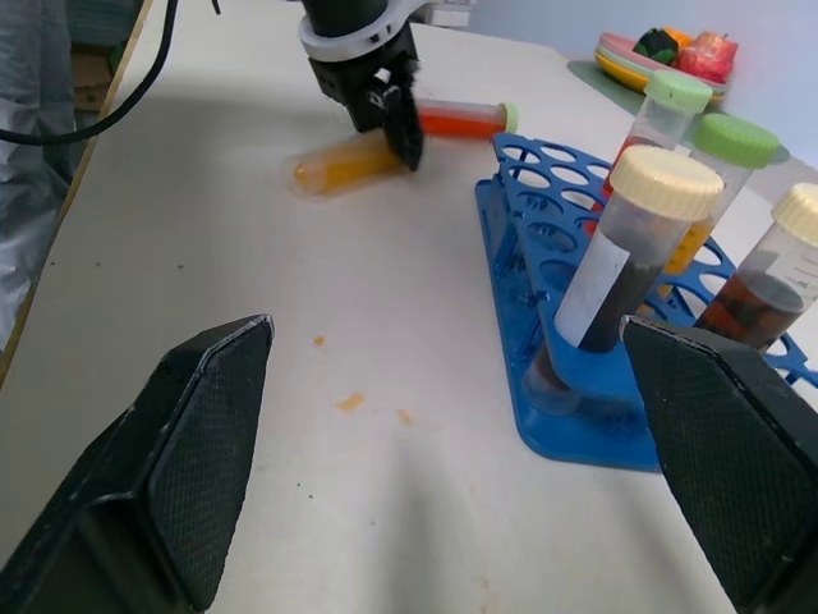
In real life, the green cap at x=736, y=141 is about 3.5 cm long.
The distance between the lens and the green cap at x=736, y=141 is 22.5 cm.
